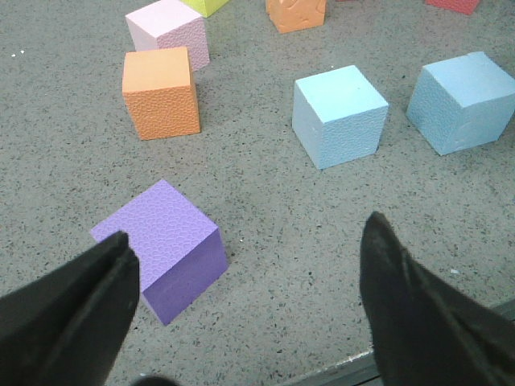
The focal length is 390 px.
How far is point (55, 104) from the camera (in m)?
0.429
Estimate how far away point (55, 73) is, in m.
0.466
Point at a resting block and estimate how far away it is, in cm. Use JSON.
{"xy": [178, 245], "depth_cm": 24.6}
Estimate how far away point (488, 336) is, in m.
0.067
